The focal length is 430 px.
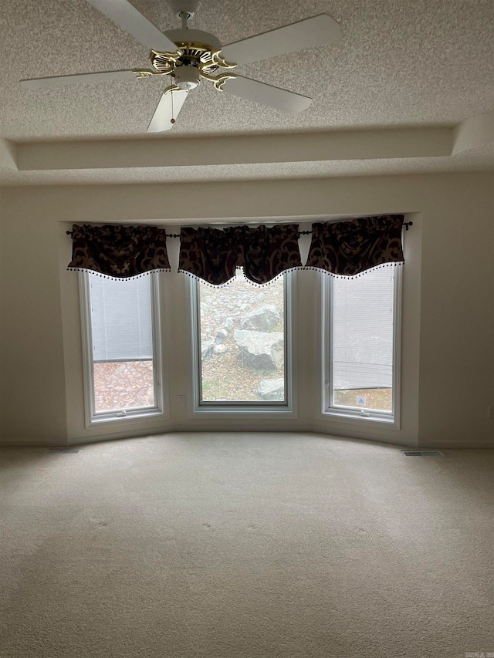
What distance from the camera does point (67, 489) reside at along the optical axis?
321cm

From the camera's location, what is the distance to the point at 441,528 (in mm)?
2617

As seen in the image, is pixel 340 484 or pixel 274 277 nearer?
pixel 340 484

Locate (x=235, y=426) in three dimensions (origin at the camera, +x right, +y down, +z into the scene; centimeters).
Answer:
(-12, 101, 442)

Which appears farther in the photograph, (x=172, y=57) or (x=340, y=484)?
(x=340, y=484)

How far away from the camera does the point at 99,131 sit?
3068 millimetres

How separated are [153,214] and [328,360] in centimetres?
218

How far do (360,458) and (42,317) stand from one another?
3.13 m

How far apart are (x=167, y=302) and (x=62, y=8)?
2803mm

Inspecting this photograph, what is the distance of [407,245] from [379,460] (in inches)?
74.3

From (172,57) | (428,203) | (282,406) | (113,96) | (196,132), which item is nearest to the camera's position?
(172,57)

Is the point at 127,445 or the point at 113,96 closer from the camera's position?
the point at 113,96

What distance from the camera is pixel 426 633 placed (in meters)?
1.85

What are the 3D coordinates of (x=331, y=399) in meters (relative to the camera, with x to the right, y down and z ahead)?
(0.85, 0.72, 4.31)

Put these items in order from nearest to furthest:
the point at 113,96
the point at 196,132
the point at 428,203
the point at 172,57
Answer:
the point at 172,57 → the point at 113,96 → the point at 196,132 → the point at 428,203

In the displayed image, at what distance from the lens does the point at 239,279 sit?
14.2 feet

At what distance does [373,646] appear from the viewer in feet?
5.87

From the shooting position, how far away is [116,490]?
10.5 feet

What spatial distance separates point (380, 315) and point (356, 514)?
1.89 m

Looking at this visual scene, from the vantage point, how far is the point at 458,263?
3689mm

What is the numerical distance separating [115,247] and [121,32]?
2276 millimetres

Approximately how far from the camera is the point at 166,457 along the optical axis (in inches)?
148

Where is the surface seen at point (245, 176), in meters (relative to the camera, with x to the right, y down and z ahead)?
(-0.01, -1.30, 3.65)
